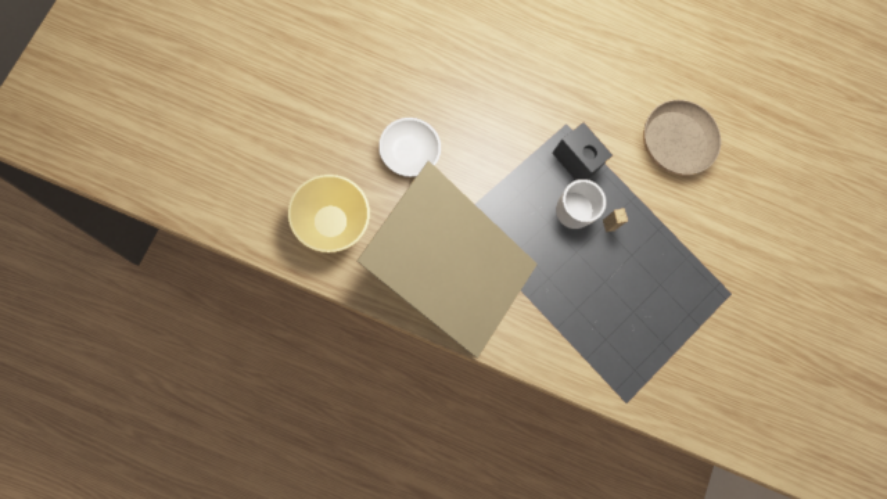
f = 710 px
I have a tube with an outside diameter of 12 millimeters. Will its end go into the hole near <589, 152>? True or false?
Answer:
True
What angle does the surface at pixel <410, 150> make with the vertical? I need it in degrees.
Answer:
About 90 degrees
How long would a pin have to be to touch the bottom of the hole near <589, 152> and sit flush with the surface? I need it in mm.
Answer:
About 13 millimeters
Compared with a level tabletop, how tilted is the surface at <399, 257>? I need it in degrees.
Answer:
About 30 degrees
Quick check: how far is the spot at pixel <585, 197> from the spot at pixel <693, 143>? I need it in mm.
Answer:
About 200 millimeters
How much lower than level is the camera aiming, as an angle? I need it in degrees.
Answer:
About 75 degrees
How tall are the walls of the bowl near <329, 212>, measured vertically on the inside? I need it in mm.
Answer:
About 44 millimeters
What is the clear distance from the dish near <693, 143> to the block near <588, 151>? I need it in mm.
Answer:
About 70 millimeters
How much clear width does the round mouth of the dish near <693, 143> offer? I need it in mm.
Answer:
About 117 millimeters
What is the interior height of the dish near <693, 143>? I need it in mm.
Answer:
About 23 millimeters
